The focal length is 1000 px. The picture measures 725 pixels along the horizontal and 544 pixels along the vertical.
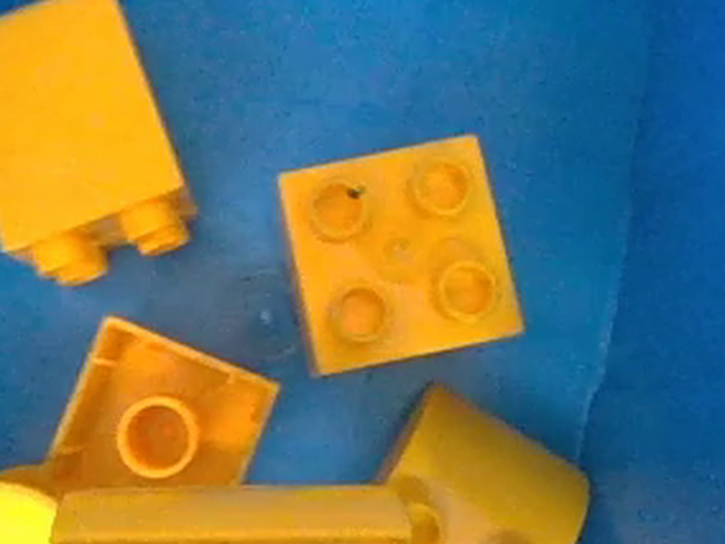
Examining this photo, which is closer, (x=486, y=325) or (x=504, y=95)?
(x=486, y=325)

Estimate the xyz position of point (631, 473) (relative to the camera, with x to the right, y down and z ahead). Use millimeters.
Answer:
(44, 33, 174)

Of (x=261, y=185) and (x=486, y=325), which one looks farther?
(x=261, y=185)

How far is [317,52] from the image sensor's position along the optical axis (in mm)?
195

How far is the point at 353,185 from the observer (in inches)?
5.98

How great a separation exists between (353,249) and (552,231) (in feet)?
0.18

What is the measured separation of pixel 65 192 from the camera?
15.7 centimetres

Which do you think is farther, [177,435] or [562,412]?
[562,412]

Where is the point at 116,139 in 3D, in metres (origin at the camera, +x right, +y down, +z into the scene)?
(-0.040, -0.022, 0.159)

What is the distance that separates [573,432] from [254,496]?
0.376 feet

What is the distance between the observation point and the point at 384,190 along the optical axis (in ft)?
0.51

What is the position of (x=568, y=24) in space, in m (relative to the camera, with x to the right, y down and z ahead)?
(0.039, -0.048, 0.199)

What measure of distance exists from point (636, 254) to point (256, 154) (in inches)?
2.88

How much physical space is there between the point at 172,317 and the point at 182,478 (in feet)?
0.11

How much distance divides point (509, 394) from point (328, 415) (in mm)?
34

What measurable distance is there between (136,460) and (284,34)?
0.286 feet

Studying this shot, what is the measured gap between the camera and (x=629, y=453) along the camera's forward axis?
6.95 inches

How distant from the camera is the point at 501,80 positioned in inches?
7.75

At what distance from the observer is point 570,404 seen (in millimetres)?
192

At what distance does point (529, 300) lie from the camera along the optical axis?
19.3 centimetres

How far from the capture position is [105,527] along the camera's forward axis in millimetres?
83
